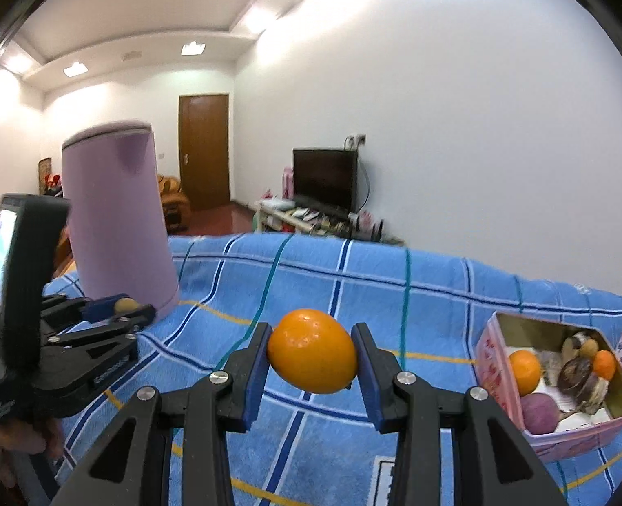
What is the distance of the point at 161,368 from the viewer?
186mm

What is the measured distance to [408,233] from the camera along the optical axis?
4.926 feet

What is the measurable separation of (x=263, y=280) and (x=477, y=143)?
1294mm

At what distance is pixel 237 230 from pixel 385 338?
309.6 centimetres

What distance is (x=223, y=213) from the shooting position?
388.3cm

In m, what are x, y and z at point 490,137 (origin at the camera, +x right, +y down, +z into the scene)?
(0.892, -0.592, 0.918)

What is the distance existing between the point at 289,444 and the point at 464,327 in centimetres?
21.7

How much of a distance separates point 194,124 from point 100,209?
4342 millimetres

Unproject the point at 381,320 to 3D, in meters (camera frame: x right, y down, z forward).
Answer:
(0.075, 0.071, 0.253)

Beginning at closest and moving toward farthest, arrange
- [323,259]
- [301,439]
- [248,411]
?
[248,411], [301,439], [323,259]

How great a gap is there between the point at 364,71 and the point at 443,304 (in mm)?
1846

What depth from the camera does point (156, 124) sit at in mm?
3158

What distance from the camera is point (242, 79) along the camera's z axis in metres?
3.271

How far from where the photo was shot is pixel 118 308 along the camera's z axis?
6.44 inches

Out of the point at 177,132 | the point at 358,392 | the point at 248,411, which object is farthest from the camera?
the point at 177,132

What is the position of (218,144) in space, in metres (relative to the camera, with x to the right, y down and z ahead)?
(-1.607, -1.902, 3.862)

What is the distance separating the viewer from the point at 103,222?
0.187m

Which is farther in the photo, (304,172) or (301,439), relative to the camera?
(304,172)

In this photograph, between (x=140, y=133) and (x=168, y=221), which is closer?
(x=140, y=133)

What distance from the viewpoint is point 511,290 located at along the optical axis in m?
0.235

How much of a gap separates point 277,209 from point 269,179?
0.977 meters

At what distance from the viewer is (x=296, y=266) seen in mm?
297

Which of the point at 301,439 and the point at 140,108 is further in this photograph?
the point at 140,108
